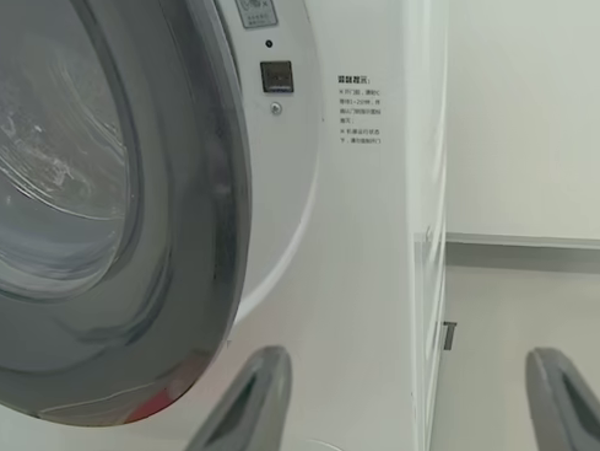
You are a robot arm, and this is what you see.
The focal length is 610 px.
camera range to pixel (70, 223): 532 millimetres.
depth at pixel (410, 95): 392 millimetres.
depth of pixel (506, 435): 690 millimetres.
pixel (395, 353) depth: 471 millimetres.
pixel (396, 79) camera distance: 385 millimetres.
pixel (237, 304) camera distance: 353 millimetres.
distance from camera to pixel (353, 295): 457 millimetres.
